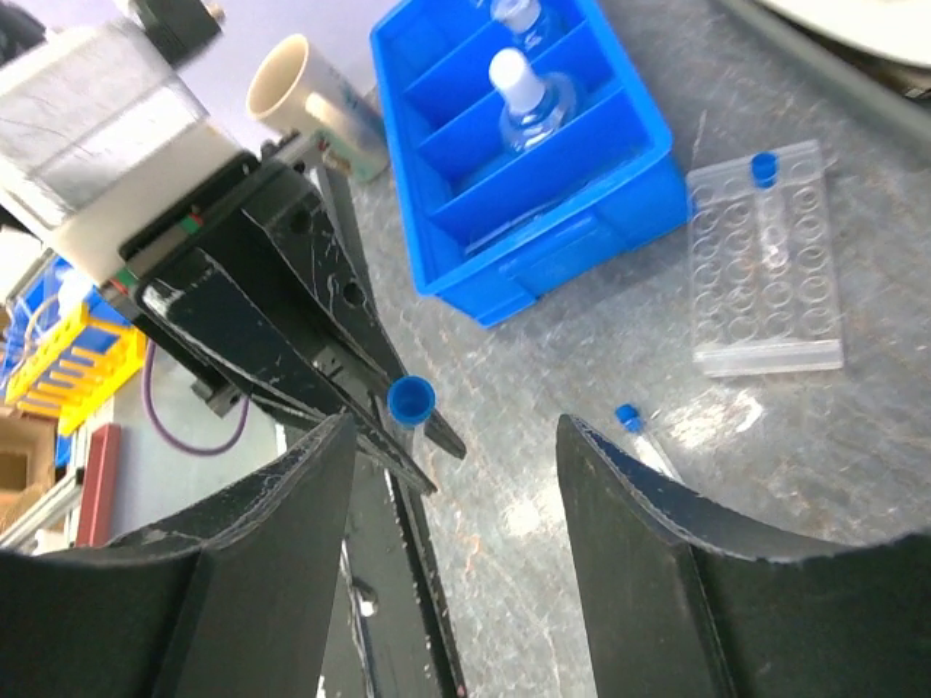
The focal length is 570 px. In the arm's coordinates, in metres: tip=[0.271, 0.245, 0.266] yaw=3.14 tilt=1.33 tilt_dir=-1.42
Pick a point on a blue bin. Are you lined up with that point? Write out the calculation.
Blue bin: pixel (483, 229)
Going straight down, the gripper lands at: (689, 525)
Error right in the image: about -0.123 m
Error up in the image: about 0.253 m
Image right, in the arm's axes = (cos(yaw), sin(yaw)) = (cos(3.14), sin(3.14)) = (-1.000, 0.002)
Image up, in the arm's axes = (-sin(yaw), cos(yaw)) = (-0.002, -1.000)
Move = error right * image right + error up * image up = -0.123 * (-1.000, 0.002) + 0.253 * (-0.002, -1.000) = (0.122, -0.253) m
Goal = tip + move = (0.271, 0.245) + (0.122, -0.253) = (0.393, -0.008) m
Distance to move = sqrt(0.122^2 + (-0.253)^2) = 0.281 m
Lined up (within 0.02 m)? 0.281 >= 0.02, so no
